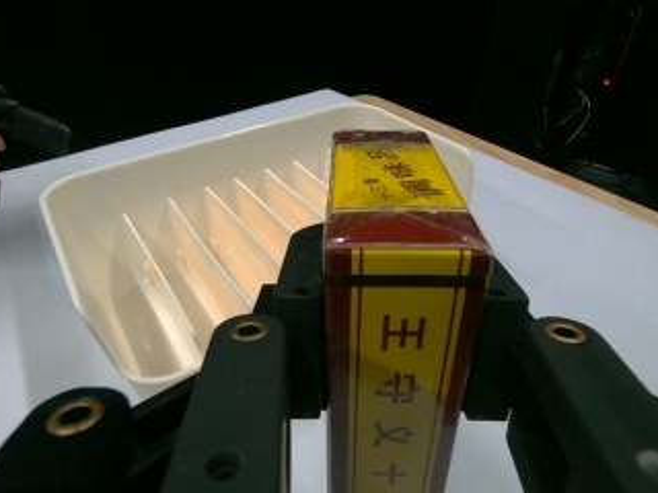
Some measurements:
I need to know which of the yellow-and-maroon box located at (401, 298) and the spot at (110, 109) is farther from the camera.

spot at (110, 109)

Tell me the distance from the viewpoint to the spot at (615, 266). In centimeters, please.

32.7

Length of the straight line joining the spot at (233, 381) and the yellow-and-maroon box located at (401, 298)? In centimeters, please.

2.8

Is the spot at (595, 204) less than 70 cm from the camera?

Yes.

